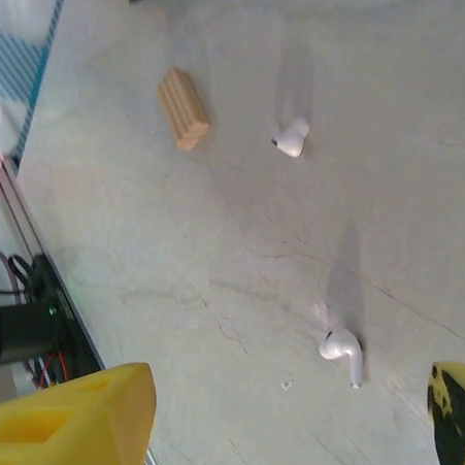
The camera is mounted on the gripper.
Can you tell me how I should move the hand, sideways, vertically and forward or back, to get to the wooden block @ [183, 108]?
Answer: Left: 7.9 centimeters, up: 2.1 centimeters, forward: 24.7 centimeters.
